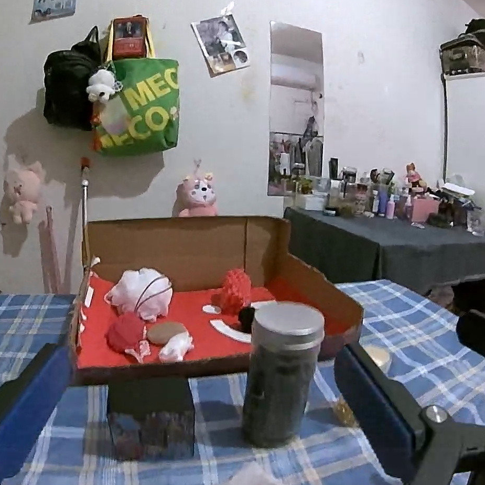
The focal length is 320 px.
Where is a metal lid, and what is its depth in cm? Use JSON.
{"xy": [288, 320], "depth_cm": 23.8}
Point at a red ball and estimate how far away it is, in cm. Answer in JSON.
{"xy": [124, 332], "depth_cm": 39.2}
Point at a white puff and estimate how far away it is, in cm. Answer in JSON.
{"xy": [139, 293], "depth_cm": 46.3}
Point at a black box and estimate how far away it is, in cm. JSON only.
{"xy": [150, 419], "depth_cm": 22.0}
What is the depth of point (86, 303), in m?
0.446
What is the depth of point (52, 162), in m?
1.235
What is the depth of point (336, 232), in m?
1.085
